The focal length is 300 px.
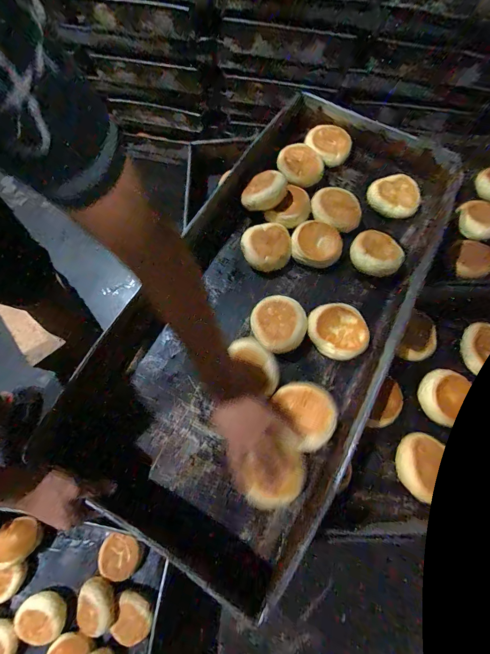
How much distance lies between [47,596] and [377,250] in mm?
965

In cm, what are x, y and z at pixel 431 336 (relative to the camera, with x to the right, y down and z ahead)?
(32.5, 1.7, 52.2)

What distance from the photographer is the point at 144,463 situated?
42.6 centimetres

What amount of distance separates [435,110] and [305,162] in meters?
0.226

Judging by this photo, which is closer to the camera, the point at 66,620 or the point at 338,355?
the point at 338,355

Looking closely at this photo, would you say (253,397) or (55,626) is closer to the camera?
(253,397)

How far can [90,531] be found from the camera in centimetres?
68.2

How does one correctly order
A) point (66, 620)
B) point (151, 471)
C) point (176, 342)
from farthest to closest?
point (66, 620) > point (176, 342) > point (151, 471)

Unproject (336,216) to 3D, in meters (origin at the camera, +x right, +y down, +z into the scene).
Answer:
(0.172, -0.207, 0.561)

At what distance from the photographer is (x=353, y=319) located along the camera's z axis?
1.566 feet

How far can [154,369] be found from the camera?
481mm

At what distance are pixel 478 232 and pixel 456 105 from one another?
261 mm

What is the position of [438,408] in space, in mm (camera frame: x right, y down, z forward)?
(325, 137, 501)

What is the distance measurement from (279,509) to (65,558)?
22.65 inches

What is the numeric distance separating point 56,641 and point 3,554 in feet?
0.675

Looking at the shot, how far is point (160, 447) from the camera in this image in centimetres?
43.6

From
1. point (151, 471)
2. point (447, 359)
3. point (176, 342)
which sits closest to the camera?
point (151, 471)

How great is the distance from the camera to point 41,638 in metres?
0.604

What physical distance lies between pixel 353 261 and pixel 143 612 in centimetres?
81.1

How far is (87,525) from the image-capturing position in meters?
0.687

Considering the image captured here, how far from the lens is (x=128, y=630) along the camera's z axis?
60.5 centimetres

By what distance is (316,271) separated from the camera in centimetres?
53.9

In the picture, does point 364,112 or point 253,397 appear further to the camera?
point 364,112
